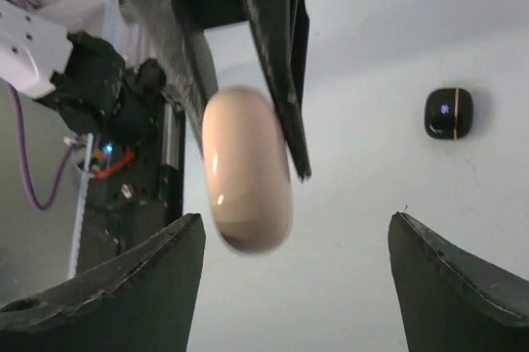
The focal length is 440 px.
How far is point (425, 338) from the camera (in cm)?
10.7
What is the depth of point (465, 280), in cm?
8.8
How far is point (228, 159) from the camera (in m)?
0.126
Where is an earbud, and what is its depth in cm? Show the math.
Location: (244, 140)
Opposite edges: (235, 86), (258, 251)
Span in pixels = √((258 − 235)² + (251 − 86)²) = 167 px
Physical span ≈ 5.0 cm
Depth = focal length × physical span / span in pixels = 440 × 5.0 / 167 = 13.2 cm
